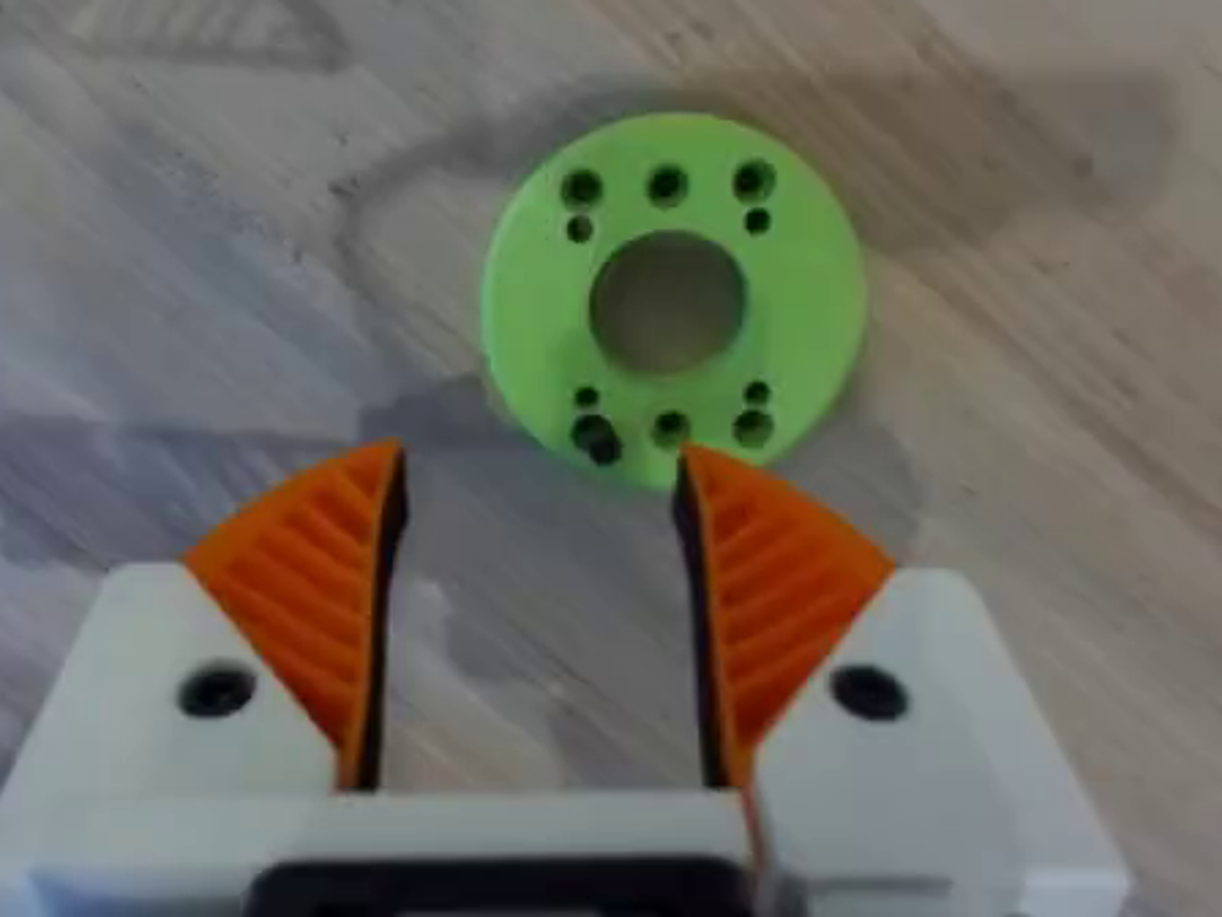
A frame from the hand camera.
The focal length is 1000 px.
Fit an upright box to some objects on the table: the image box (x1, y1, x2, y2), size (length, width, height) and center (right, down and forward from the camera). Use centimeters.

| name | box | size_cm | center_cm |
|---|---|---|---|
| green round plastic disc | [483, 115, 867, 489] | [8.6, 8.2, 2.1] | [1.3, -3.9, 24.1] |

